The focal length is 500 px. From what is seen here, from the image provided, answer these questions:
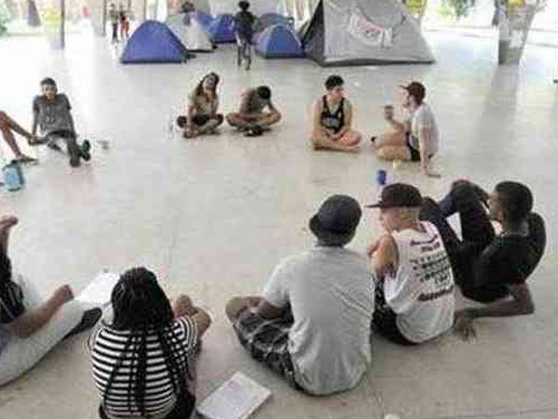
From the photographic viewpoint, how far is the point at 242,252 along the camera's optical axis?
3451 mm

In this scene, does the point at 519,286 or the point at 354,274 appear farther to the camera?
the point at 519,286

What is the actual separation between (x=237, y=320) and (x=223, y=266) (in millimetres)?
788

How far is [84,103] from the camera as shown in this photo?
7.82 metres

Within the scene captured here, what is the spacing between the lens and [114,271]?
3.19 m

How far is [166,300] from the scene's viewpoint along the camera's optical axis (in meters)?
1.76

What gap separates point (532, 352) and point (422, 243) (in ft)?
2.74

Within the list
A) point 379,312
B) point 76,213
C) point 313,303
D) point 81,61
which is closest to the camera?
point 313,303

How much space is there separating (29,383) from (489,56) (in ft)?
49.0

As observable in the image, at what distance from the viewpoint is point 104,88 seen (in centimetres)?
908

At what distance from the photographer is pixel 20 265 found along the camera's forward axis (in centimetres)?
322

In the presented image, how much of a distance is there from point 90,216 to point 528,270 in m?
3.06

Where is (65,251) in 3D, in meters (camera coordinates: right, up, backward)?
(-1.47, -0.29, -3.42)

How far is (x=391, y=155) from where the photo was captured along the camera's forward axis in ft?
17.1

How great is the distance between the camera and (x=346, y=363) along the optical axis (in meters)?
2.17

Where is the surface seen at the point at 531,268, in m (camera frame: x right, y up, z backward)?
(1.29, -0.30, -2.66)

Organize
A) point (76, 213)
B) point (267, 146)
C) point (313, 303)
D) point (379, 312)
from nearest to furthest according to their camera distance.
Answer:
1. point (313, 303)
2. point (379, 312)
3. point (76, 213)
4. point (267, 146)

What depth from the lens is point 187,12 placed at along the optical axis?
15124 millimetres

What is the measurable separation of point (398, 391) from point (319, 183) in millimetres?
2626

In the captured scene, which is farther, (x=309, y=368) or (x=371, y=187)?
(x=371, y=187)

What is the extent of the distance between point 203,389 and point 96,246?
163 centimetres

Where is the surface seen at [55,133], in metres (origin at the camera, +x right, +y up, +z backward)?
(-2.42, 0.83, -5.32)
